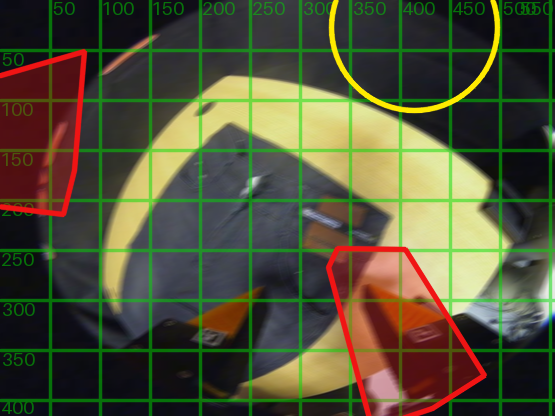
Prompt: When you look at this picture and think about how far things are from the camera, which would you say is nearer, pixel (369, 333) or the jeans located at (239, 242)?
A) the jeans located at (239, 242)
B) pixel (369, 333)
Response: B) pixel (369, 333)

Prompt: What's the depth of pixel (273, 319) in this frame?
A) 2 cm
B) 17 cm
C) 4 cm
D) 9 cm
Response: B) 17 cm

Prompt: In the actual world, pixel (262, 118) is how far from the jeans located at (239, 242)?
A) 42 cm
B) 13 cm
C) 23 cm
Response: C) 23 cm

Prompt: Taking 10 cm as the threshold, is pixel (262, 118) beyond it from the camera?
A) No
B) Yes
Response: B) Yes

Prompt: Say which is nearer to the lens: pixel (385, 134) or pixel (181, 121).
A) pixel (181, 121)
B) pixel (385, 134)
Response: B) pixel (385, 134)

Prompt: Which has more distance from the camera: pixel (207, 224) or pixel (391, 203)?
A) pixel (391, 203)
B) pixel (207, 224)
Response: B) pixel (207, 224)

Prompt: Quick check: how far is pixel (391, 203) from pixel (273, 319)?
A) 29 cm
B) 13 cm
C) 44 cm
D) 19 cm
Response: D) 19 cm

